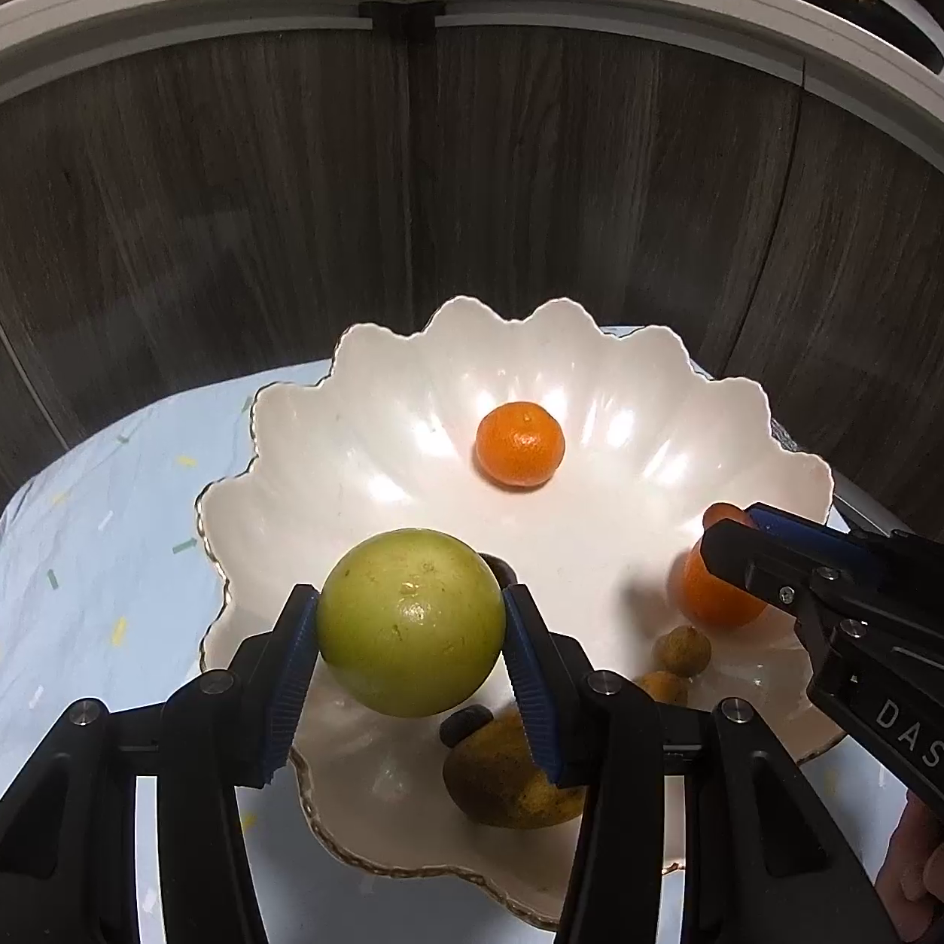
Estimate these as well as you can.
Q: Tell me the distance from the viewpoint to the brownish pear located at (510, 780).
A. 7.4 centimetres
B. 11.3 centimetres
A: B
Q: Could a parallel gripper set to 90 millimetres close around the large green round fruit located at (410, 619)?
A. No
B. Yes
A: B
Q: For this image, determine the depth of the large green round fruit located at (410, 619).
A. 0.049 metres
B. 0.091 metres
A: B
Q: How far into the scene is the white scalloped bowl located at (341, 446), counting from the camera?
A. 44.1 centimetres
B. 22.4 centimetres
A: B
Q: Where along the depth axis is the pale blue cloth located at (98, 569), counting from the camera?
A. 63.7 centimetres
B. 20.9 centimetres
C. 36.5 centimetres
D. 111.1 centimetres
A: B
